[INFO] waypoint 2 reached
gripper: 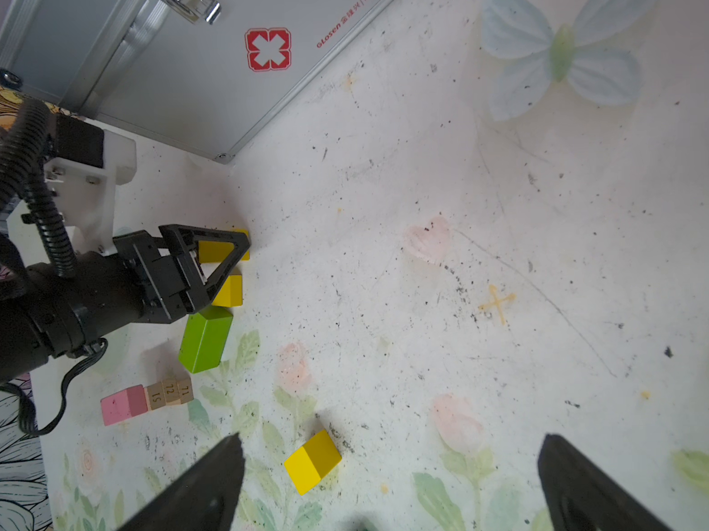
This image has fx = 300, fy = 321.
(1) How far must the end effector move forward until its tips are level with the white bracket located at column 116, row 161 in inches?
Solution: 7.2 inches
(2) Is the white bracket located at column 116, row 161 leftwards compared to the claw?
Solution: yep
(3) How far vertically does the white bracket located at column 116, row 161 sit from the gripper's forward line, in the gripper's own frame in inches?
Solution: 2.3 inches up
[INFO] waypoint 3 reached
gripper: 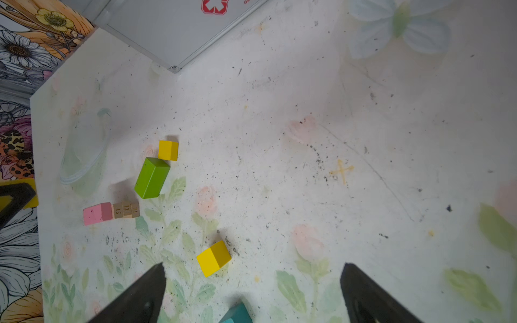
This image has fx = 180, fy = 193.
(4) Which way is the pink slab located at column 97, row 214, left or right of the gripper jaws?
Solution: left
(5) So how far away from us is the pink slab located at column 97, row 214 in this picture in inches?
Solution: 12.1 inches
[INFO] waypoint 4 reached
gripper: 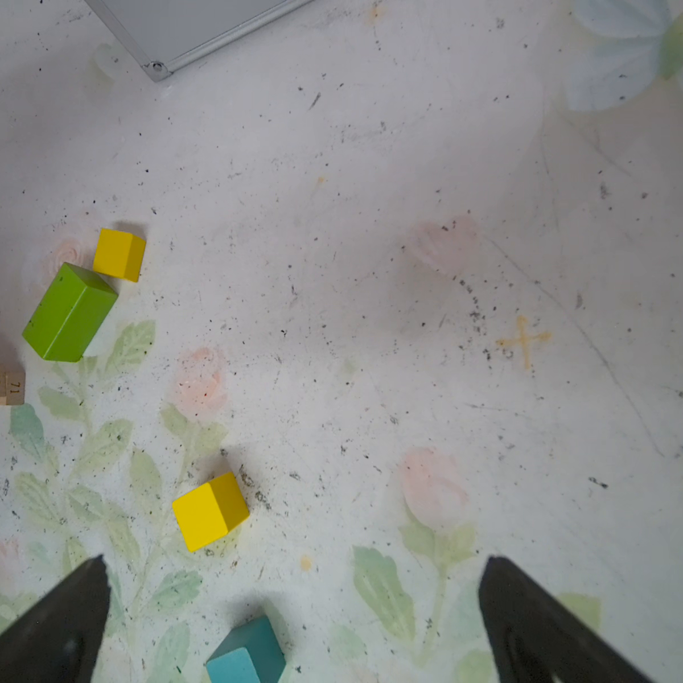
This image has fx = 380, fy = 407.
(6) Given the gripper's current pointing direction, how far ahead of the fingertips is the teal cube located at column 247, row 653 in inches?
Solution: 2.4 inches
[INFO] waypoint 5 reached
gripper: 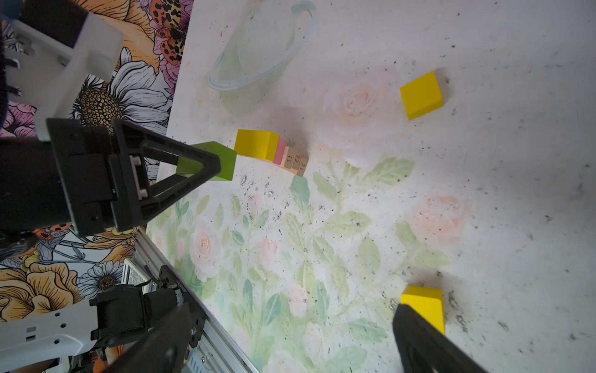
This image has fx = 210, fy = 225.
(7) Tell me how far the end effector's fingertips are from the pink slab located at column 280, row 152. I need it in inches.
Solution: 7.4 inches
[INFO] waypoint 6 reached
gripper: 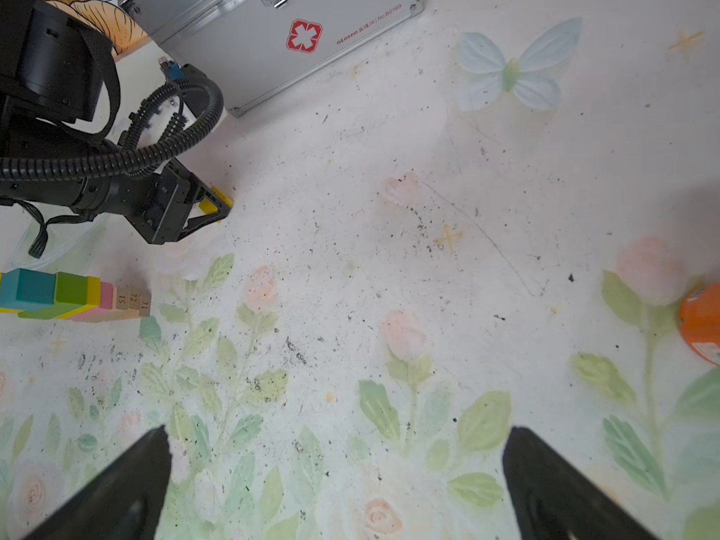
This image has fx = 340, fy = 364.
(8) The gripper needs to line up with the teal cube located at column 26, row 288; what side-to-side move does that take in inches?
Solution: 11.3 inches left
